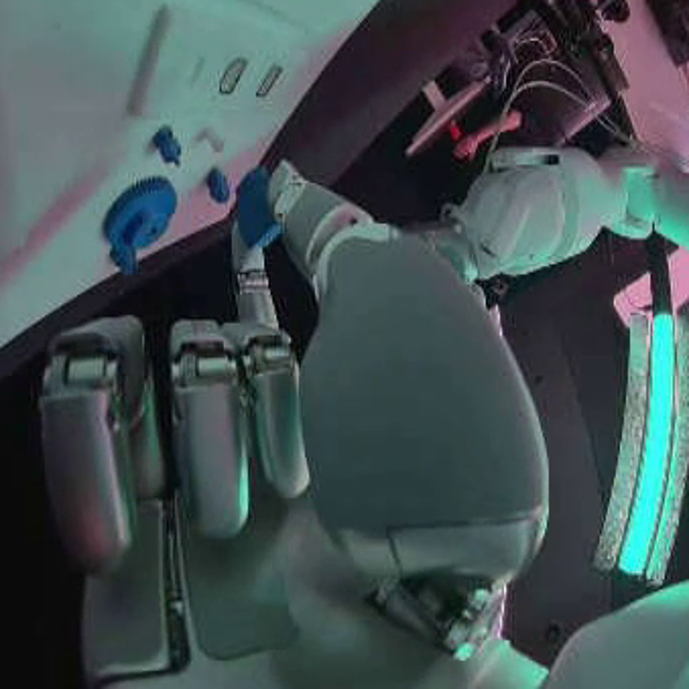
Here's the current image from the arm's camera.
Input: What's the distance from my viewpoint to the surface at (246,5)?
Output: That's 85 mm.
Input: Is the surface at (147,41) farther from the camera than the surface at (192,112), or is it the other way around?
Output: The surface at (192,112).
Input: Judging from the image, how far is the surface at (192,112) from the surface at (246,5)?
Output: About 65 mm apart.
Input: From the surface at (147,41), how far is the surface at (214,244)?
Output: Looks like 355 mm.
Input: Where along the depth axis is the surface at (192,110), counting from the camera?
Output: Approximately 121 mm.
